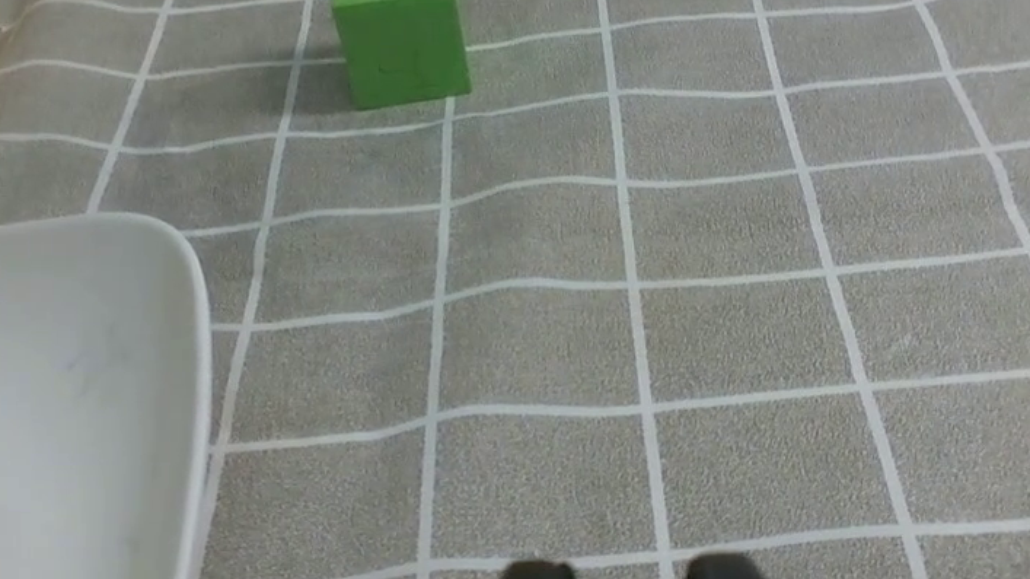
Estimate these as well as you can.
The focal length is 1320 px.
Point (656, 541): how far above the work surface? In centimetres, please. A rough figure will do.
Its height is 0 cm.
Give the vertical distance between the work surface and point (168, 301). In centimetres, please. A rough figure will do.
It's 2 cm up.
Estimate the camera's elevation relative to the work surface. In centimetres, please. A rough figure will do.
The camera is at 22 cm.
